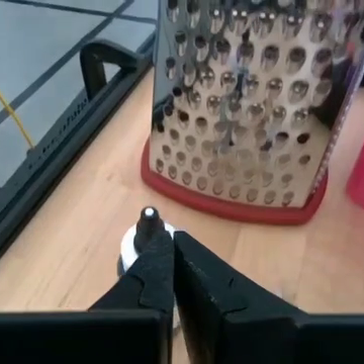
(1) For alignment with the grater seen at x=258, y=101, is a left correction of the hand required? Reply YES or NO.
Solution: NO
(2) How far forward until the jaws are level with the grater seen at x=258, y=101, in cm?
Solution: 9.9 centimetres
